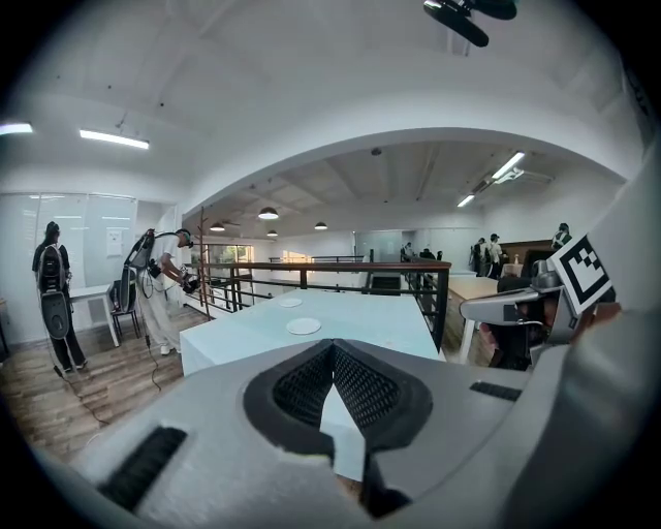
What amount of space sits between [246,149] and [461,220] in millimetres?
7344

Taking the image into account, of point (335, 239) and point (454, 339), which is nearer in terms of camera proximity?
point (454, 339)

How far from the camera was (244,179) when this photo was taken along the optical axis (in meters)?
1.807

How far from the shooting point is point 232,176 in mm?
1900

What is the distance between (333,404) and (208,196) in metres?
3.255

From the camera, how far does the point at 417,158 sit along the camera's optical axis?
3351 millimetres

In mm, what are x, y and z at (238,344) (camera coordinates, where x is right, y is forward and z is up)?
(-347, 500, -306)

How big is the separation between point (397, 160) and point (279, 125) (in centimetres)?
340.6

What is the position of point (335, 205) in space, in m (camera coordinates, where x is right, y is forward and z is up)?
(0.235, 6.933, 2.703)

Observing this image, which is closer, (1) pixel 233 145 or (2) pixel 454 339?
(2) pixel 454 339

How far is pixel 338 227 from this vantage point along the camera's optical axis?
22.774 ft

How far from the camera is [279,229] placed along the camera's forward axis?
725.0 centimetres

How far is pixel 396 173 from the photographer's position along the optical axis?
13.897 feet

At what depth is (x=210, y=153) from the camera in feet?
7.518

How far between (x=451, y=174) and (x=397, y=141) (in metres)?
4.165

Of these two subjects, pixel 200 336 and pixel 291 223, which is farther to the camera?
pixel 291 223

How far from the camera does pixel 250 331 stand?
0.610m

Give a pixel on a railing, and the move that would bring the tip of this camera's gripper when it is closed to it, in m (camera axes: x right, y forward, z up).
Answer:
[341, 267], offset (0.091, 1.251, 0.023)
